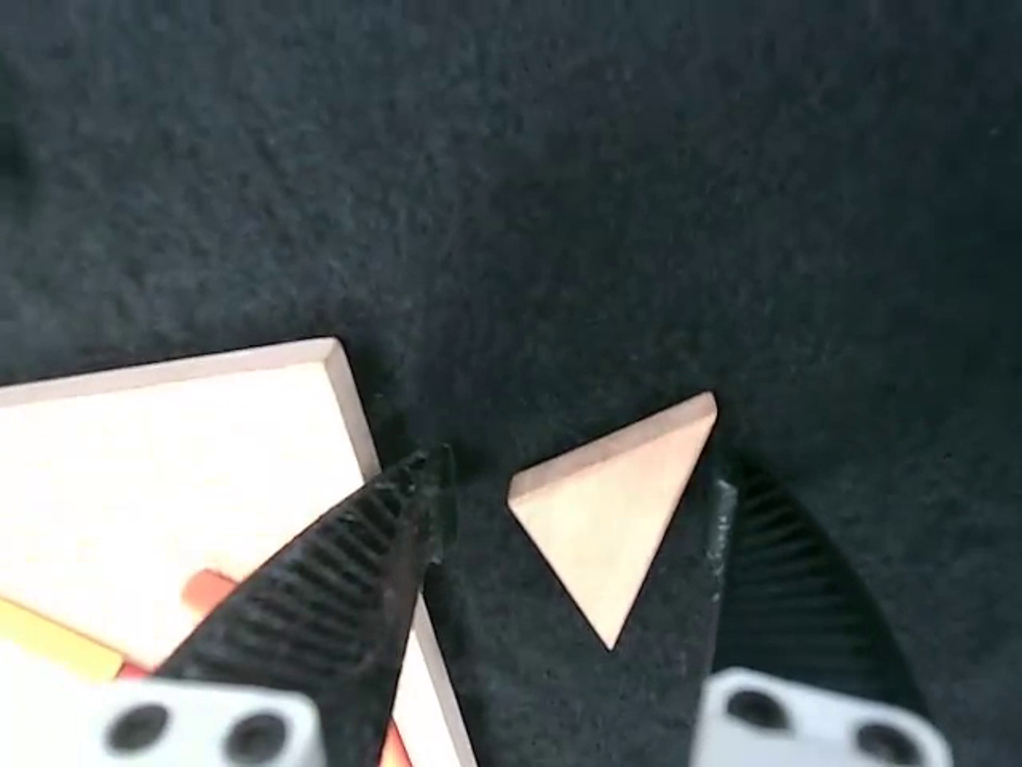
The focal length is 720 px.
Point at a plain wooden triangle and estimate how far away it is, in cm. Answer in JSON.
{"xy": [594, 507], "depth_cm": 11.5}
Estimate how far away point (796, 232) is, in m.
0.098
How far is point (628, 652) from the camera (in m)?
0.136
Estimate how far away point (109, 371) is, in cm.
11.2
